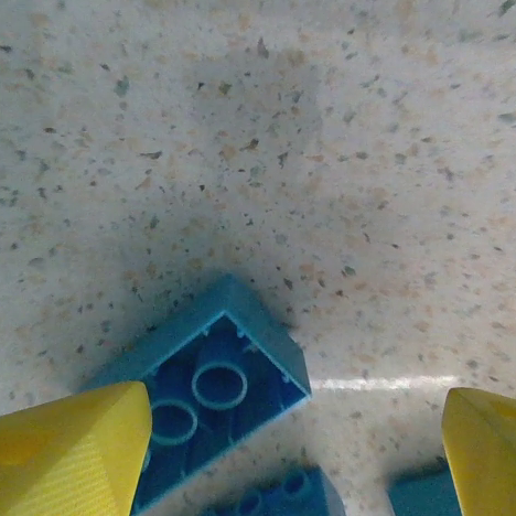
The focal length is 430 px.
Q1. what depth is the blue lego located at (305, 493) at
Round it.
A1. 13 cm

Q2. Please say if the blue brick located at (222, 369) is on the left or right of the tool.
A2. Left

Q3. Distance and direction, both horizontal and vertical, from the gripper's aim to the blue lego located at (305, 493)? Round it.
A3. 0 cm to the right, 6 cm down

